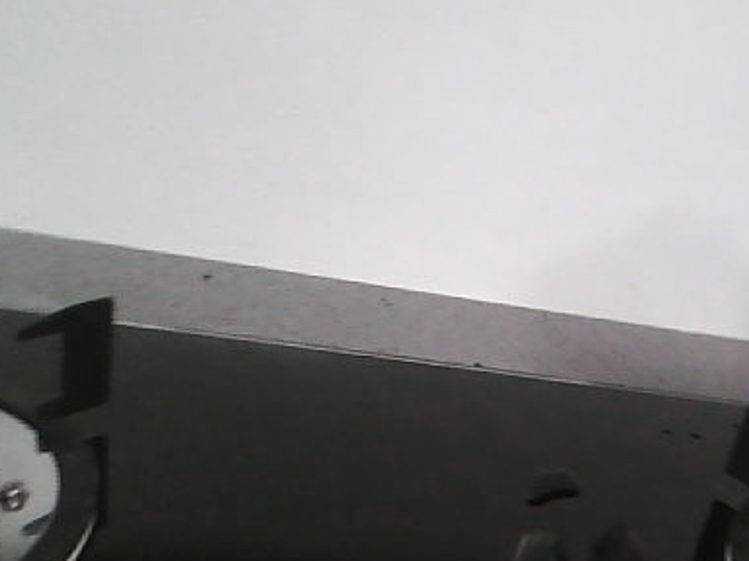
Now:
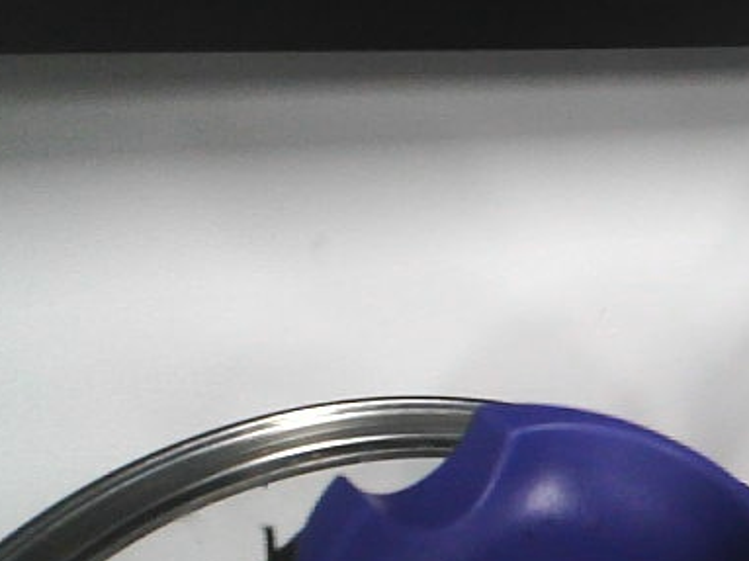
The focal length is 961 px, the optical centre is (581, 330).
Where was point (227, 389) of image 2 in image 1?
[521, 2]
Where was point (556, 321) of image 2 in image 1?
[717, 31]
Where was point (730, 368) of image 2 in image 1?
out of view
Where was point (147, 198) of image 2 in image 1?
out of view
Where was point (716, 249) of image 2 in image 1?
out of view
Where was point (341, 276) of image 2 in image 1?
out of view
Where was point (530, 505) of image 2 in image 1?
out of view
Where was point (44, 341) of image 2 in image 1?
out of view
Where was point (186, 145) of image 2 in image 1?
out of view
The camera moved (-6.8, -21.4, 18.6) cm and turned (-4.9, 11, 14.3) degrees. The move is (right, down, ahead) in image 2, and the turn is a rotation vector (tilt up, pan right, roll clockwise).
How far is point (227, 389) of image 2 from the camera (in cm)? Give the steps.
In image 1: (521, 2)
Lens distortion: small
With the camera's turn undone = (521, 2) rotated by (4.9, -11, -14.3) degrees = (230, -56)
Disparity in y = -56 − 389 = -445 px
Pixels from centre = -56 − 330 = -386 px
Depth = (focal length × move down − pixels from centre × move ahead) / disparity = (961 × (-21.4) − (-386) × 18.6) / (-445) = (-20565.4 − (-7179.6)) / (-445) = -13385.8 / (-445) = 30.1 cm
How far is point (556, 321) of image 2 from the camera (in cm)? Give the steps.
In image 1: (717, 31)
Lens distortion: small
With the camera's turn undone = (717, 31) rotated by (4.9, -11, -14.3) degrees = (444, -63)
Disparity in y = -63 − 321 = -384 px
Pixels from centre = -63 − 330 = -393 px
Depth = (focal length × move down − pixels from centre × move ahead) / disparity = (961 × (-21.4) − (-393) × 18.6) / (-384) = (-20565.4 − (-7309.8)) / (-384) = -13255.6 / (-384) = 34.5 cm
